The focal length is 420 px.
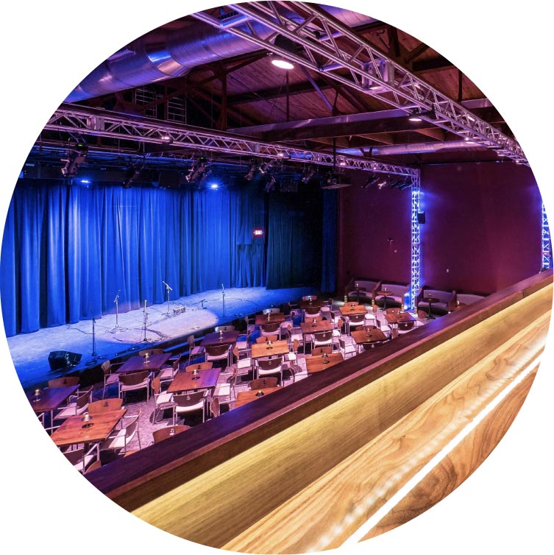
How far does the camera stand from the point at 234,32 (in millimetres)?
3277

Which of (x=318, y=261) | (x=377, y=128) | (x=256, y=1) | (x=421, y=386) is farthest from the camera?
(x=318, y=261)

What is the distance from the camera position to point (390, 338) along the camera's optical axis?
9195 millimetres

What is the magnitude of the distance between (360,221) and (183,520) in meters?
14.1

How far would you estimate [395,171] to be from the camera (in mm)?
12250

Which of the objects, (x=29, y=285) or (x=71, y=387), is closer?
(x=71, y=387)

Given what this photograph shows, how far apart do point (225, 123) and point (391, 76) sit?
391 centimetres

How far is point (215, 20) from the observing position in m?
3.10

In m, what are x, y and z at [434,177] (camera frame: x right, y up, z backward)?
(4.82, 3.05, -12.83)

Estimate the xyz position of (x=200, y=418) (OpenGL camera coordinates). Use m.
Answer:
(-1.19, -2.19, -6.50)

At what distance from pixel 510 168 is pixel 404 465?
1194 centimetres

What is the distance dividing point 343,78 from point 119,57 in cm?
237

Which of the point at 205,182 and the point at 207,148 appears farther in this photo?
the point at 205,182

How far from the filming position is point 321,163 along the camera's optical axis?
1047 cm

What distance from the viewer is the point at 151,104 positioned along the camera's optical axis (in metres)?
7.07

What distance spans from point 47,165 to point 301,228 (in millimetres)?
9302

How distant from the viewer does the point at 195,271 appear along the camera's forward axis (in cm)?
1417

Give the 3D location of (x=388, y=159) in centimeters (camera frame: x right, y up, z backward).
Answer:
(332, 353, -1252)

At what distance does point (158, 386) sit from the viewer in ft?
21.3

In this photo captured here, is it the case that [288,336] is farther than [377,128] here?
Yes

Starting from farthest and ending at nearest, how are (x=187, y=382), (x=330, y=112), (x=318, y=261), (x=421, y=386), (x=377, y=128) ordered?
(x=318, y=261)
(x=330, y=112)
(x=377, y=128)
(x=187, y=382)
(x=421, y=386)

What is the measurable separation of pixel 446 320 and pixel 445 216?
11551 millimetres

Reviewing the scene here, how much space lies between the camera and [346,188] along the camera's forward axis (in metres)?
14.8
